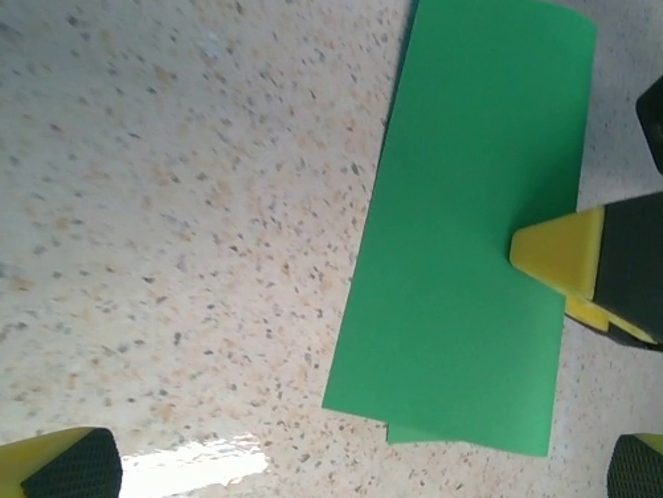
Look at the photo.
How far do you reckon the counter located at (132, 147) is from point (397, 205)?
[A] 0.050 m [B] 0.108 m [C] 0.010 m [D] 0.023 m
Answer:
[B]
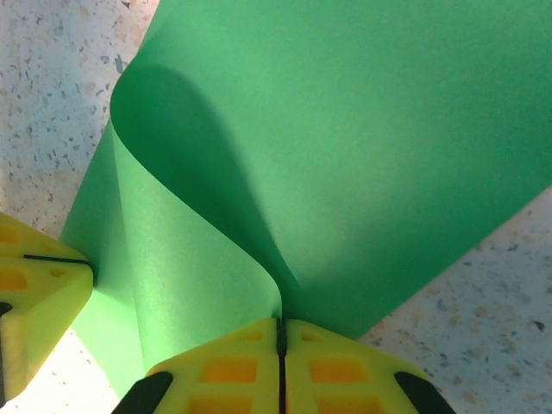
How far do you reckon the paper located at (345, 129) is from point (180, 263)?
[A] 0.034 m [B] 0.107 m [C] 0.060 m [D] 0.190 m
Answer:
[C]
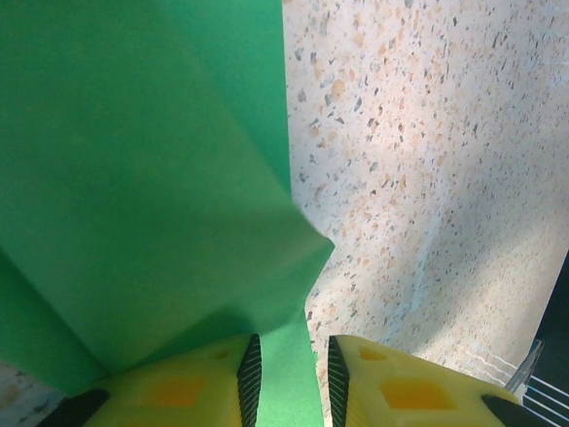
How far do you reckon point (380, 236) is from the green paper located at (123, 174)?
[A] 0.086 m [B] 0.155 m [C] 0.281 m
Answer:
[A]
